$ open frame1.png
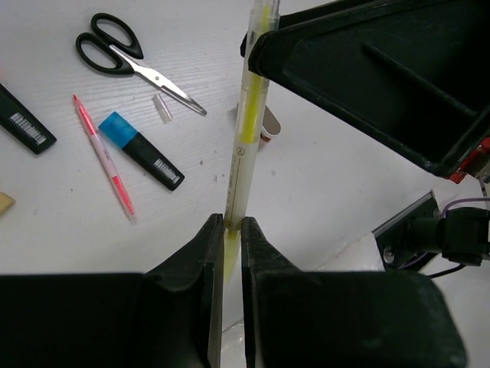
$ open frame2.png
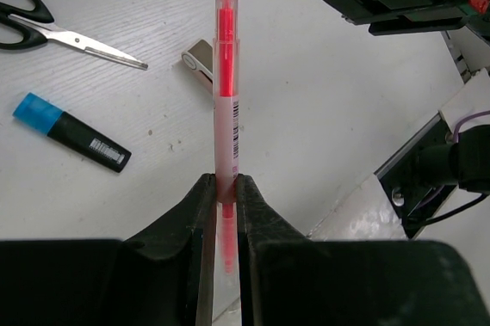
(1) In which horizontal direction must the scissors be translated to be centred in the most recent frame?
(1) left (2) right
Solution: 2
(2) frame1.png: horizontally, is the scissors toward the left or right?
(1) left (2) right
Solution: 1
